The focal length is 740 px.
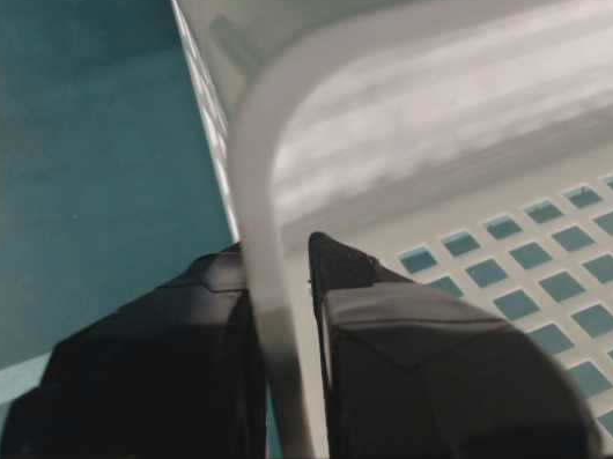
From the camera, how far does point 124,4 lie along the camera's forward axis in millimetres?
197

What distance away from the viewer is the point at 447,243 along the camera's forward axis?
24.9 cm

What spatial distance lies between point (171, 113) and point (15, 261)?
0.210 ft

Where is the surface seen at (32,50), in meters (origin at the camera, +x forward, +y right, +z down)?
(0.194, -0.073, -0.048)

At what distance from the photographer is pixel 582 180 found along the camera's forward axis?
0.267 m

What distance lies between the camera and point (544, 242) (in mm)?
249

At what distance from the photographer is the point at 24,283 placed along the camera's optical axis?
0.222m

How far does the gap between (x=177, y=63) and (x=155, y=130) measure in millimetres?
21

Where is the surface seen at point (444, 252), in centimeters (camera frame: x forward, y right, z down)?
(24.6, 4.6, 0.8)

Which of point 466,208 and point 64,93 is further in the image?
point 466,208

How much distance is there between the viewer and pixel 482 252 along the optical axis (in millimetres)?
246

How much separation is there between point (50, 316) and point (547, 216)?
16.9cm

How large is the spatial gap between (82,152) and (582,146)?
0.180 metres

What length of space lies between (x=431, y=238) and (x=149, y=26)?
115 millimetres

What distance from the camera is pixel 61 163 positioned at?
21.0 cm

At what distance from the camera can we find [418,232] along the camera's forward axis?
252 millimetres

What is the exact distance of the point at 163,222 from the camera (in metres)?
0.229

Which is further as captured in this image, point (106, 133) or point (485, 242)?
point (485, 242)

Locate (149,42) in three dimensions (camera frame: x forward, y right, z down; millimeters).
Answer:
(204, -44, -52)

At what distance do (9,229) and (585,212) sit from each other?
0.620 feet
